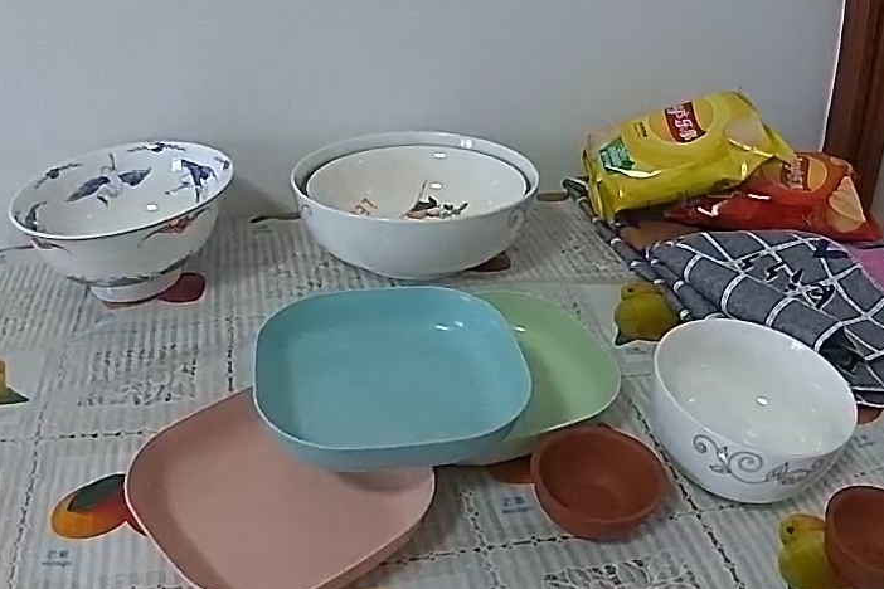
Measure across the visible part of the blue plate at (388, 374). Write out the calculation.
Actual size ~ 14.5 cm
Edges: (254, 388), (526, 368)
Size in pixels = sqrt((526 - 254)**2 + (388 - 368)**2) = 273 px
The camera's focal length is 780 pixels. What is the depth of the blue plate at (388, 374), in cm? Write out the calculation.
Depth = focal length * actual size / size in pixels = 780 * 14.5 / 273 = 41.4 cm
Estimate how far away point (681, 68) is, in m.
0.703
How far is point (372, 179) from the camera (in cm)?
66.2
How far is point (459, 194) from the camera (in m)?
0.662
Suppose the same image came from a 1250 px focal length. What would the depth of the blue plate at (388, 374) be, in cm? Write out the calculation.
Depth = focal length * actual size / size in pixels = 1250 * 14.5 / 273 = 66.4 cm
